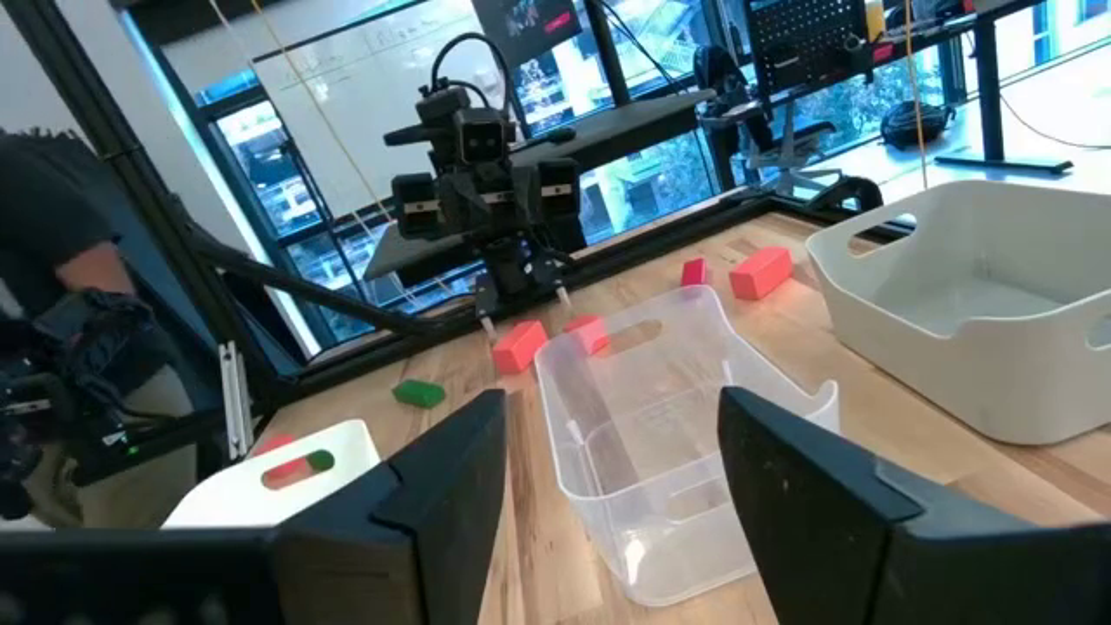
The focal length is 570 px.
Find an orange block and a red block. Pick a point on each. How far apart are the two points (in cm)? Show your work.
Orange block: pixel (587, 337), depth ≈ 43.5 cm
Red block: pixel (766, 268), depth ≈ 54.9 cm
Offset across the image ≈ 18.9 cm
Depth offset = 54.9 − 43.5 = 11.4 cm
Distance = √(offset across the image² + depth offset²) = √(18.9² + 11.4²) = 22.1 cm
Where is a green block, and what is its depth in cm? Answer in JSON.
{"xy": [419, 393], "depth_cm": 60.1}
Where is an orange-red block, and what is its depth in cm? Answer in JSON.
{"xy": [696, 269], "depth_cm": 63.7}
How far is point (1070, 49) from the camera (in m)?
3.402
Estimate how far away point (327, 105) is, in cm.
318.1
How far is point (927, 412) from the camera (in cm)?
33.8
